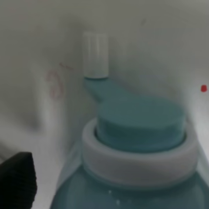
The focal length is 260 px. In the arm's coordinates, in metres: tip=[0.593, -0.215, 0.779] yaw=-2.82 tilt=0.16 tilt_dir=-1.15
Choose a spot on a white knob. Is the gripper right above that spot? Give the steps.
White knob: at (95, 54)
Going straight down, the gripper lands at: (143, 143)
Offset right in the image: about -0.025 m
Offset up in the image: about 0.051 m
Image right, in the arm's axes = (cos(yaw), sin(yaw)) = (cos(-2.82), sin(-2.82)) = (-0.949, -0.316)
Image up, in the arm's axes = (-sin(yaw), cos(yaw)) = (0.316, -0.949)
Move = offset right * image right + offset up * image up = -0.025 * (-0.949, -0.316) + 0.051 * (0.316, -0.949) = (0.040, -0.040) m
Target = tip + move = (0.593, -0.215) + (0.040, -0.040) = (0.633, -0.255) m
Length of the move = sqrt(0.040^2 + (-0.040)^2) = 0.057 m
Lined up (within 0.02 m)? 0.057 >= 0.02, so no
